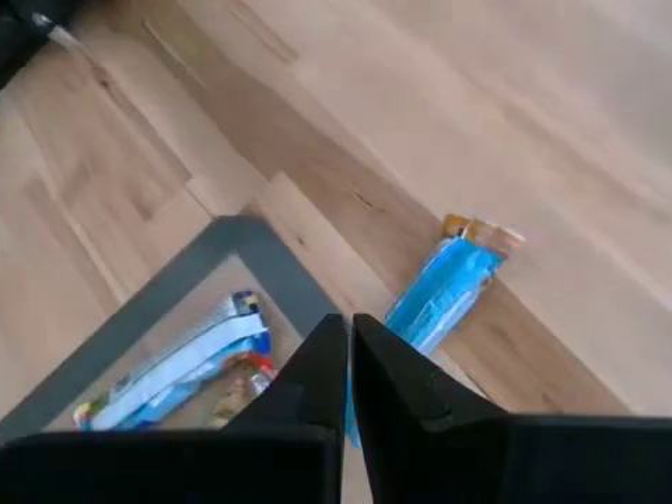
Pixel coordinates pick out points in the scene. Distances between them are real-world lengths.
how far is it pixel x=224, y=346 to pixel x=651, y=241 around 20.9 cm
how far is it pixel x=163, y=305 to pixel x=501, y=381 around 19.4 cm
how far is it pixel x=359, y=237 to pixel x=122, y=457 around 22.8 cm
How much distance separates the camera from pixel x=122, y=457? around 3.4 cm
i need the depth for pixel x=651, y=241 around 22.1 cm
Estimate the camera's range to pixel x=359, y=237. around 25.8 cm
